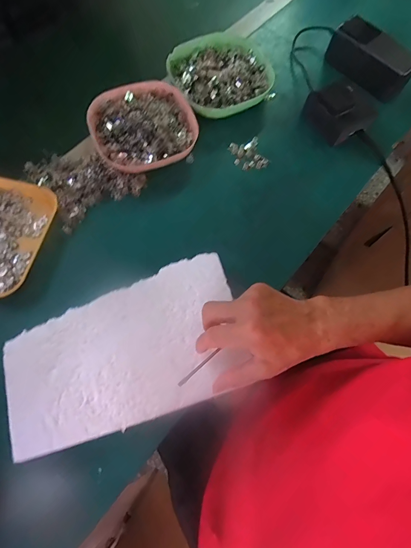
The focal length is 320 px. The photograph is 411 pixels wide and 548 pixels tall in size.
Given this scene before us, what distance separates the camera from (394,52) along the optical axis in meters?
0.460

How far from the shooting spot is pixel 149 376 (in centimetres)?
33.6

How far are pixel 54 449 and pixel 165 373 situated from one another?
0.122 meters

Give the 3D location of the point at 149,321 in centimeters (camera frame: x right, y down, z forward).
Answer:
(-6.2, 5.2, 35.5)

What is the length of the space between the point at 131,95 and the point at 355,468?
1.627ft

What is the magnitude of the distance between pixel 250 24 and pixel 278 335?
0.553 metres

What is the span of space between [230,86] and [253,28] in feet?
0.575

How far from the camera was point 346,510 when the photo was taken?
22.0 cm

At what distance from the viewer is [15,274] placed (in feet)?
1.219

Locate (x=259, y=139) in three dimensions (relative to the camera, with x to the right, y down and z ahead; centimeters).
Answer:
(7.6, -19.1, 45.9)

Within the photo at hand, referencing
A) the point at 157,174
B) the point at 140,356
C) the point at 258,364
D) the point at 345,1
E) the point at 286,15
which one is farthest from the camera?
the point at 345,1

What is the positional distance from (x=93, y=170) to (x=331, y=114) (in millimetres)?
334

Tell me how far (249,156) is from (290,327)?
10.27 inches

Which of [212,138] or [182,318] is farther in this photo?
[212,138]

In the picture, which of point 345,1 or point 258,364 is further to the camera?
point 345,1

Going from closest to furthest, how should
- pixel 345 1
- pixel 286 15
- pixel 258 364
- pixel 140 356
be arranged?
pixel 258 364 < pixel 140 356 < pixel 286 15 < pixel 345 1

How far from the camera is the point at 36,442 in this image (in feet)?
0.996

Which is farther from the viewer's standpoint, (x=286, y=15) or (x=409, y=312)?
(x=286, y=15)

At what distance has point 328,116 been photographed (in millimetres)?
451

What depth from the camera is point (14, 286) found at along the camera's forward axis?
366 mm

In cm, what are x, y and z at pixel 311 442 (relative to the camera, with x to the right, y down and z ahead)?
(9.2, 14.7, 28.1)

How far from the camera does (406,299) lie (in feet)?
1.044

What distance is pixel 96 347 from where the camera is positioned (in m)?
0.339
